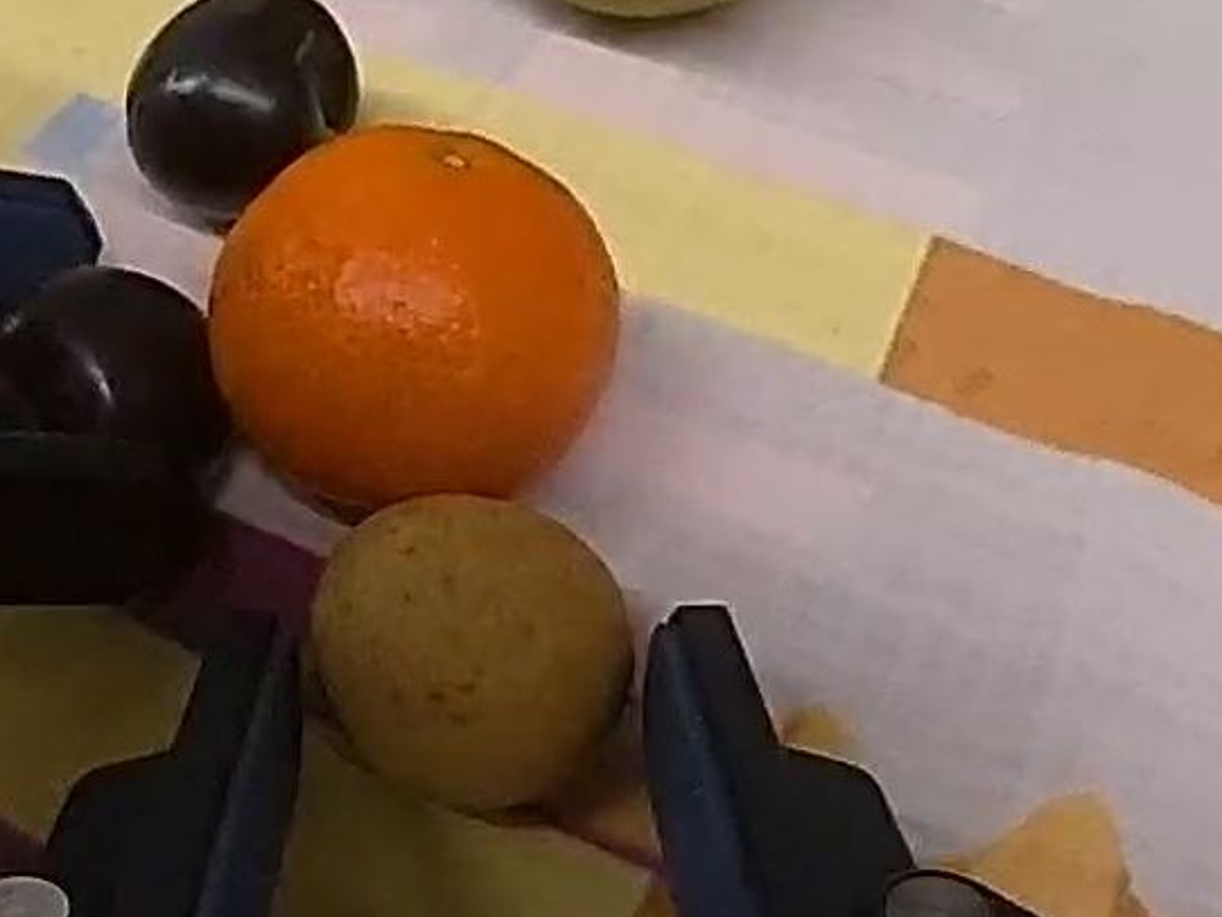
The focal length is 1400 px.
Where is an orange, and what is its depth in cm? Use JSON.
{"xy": [419, 303], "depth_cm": 12.4}
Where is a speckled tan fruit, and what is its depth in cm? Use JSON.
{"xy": [468, 640], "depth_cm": 11.0}
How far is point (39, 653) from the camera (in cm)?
13.6
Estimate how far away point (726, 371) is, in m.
0.16
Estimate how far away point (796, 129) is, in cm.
18.2
